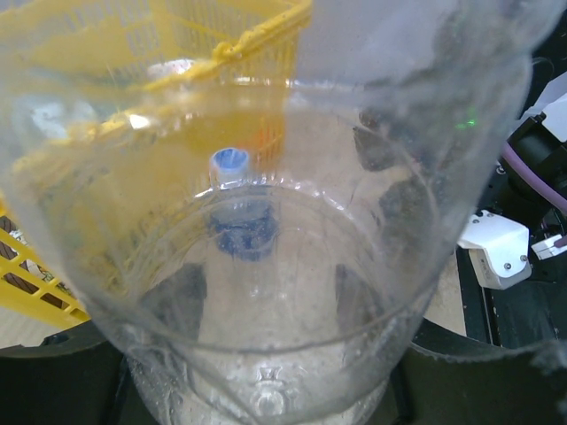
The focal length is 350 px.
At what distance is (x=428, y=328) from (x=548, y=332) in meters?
0.41

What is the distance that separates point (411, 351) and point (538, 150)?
1.326 ft

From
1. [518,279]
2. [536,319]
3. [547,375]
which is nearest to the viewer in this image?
[547,375]

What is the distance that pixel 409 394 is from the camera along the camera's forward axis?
6.0 centimetres

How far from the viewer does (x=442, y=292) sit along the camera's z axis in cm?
42.4

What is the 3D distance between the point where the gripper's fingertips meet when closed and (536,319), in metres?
0.40

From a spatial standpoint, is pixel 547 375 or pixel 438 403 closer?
pixel 547 375

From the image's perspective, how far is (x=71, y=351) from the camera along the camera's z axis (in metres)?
0.06

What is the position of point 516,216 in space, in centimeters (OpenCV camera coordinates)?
(29.1, 0.1, 43.7)

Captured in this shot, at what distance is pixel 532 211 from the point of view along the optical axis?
1.374 ft

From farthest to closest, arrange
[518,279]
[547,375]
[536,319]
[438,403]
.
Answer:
[536,319] > [518,279] > [438,403] > [547,375]

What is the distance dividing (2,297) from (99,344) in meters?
0.30

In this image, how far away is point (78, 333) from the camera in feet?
0.25

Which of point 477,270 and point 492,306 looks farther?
point 492,306

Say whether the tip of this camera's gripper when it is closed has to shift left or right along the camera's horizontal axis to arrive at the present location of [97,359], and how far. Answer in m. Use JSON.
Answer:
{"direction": "left", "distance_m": 0.027}

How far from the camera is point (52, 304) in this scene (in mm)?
331

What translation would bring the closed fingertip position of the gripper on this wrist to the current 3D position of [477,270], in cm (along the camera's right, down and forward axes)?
(18.7, 2.8, 17.9)

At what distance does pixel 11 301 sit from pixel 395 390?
34.4 centimetres

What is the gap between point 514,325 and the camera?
39.4cm

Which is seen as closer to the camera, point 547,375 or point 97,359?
point 547,375

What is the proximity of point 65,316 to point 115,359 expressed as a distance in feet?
1.16

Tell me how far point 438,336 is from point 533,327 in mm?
414

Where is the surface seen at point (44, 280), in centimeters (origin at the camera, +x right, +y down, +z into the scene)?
(-22.0, 5.8, 30.7)

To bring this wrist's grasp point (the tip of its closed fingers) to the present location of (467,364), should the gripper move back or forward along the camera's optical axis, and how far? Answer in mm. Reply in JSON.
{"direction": "back", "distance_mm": 107}

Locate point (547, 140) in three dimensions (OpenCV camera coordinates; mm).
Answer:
(275, -80, 363)

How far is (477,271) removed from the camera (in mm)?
327

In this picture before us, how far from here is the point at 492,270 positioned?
12.06 inches
